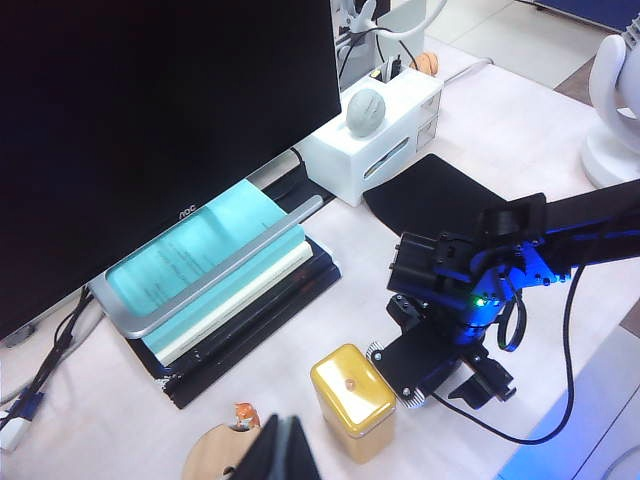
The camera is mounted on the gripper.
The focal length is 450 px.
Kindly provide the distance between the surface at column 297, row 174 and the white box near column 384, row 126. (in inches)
7.8
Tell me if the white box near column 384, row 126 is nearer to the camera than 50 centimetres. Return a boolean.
False
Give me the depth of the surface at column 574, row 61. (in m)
2.438
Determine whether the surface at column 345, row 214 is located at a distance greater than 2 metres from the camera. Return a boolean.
False
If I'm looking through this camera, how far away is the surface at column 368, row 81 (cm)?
79.3
